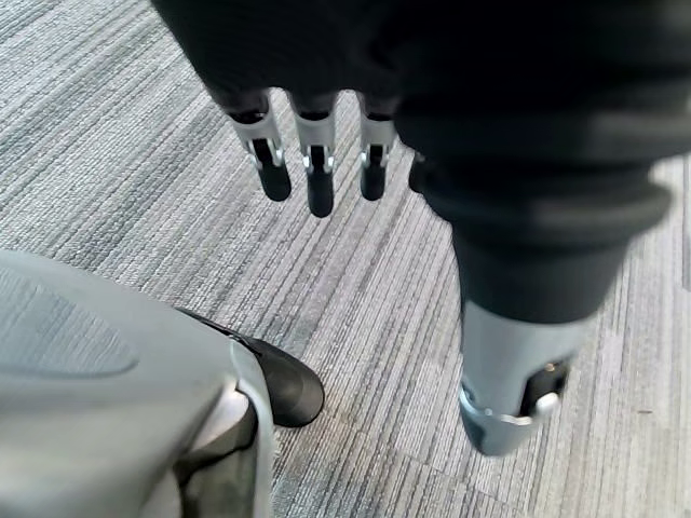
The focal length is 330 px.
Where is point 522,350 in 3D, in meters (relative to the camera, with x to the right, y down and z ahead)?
(0.031, 0.015, 0.063)

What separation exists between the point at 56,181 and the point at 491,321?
46.9 cm

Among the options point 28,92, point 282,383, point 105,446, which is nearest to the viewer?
point 105,446

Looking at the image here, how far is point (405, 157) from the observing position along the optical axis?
50.9 centimetres

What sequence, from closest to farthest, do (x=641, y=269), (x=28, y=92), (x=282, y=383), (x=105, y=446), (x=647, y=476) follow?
(x=105, y=446)
(x=282, y=383)
(x=28, y=92)
(x=647, y=476)
(x=641, y=269)

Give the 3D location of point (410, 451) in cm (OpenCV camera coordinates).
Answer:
(6.0, 20.5, 37.0)

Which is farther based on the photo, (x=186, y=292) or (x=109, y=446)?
(x=186, y=292)

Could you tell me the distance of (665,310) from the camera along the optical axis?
0.58 metres

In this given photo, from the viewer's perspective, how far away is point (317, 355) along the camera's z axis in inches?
14.63

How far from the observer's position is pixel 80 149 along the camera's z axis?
0.37 metres

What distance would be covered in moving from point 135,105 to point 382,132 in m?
0.42

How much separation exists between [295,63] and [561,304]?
2.62 inches

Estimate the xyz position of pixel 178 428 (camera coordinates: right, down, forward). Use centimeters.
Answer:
(-6.8, 6.0, 12.4)

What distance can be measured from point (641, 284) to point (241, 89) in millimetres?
737

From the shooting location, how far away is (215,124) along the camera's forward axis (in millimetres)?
425

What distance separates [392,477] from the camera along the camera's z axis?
14.03 inches

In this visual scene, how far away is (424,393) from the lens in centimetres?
39.6

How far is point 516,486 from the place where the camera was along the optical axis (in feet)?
1.30

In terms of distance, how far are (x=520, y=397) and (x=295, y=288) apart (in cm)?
33.6

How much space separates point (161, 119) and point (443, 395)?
1.589ft

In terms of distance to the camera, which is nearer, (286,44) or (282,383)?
(286,44)

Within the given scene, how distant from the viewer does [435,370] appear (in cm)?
41.0

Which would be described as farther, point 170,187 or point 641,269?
point 641,269
